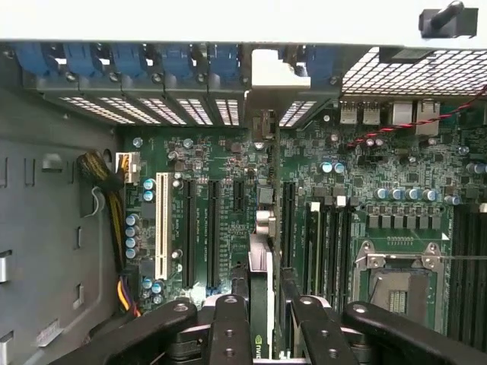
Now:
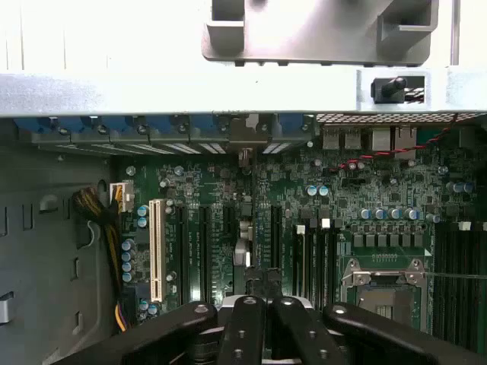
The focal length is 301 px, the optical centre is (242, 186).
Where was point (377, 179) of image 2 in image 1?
[395, 157]
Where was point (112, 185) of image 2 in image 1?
[118, 154]
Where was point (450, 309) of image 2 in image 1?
[466, 296]
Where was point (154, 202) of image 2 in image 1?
[161, 174]
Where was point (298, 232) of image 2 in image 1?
[312, 209]
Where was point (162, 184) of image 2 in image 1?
[170, 156]
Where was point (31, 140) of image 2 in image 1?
[36, 86]
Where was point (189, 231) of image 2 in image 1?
[196, 207]
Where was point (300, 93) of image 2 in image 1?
[339, 23]
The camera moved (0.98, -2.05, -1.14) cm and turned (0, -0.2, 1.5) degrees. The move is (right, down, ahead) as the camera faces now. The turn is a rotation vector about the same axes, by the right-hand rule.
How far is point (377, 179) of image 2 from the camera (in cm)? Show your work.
Same point in image 1: (395, 157)
Lens distortion: small
Without the rotation = (395, 157) rotated by (0, 0.2, -1.5) degrees = (396, 153)
Shift in y = 153 - 179 = -26 px
Pixels from centre = 153 - 186 = -33 px
Depth = (focal length * move down - pixels from centre * move ahead) / shift = (301 * (-2.05) - (-33) * (-1.14)) / (-26) = (-617.05 - 37.62) / (-26) = -654.67 / (-26) = 25.2 cm
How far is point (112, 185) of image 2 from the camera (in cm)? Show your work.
Same point in image 1: (118, 154)
Lens distortion: small
Without the rotation = (118, 154) rotated by (0, 0.2, -1.5) degrees = (118, 157)
Shift in y = 157 - 185 = -28 px
Pixels from centre = 157 - 186 = -29 px
Depth = (focal length * move down - pixels from centre * move ahead) / shift = (301 * (-2.05) - (-29) * (-1.14)) / (-28) = (-617.05 - 33.06) / (-28) = -650.11 / (-28) = 23.2 cm
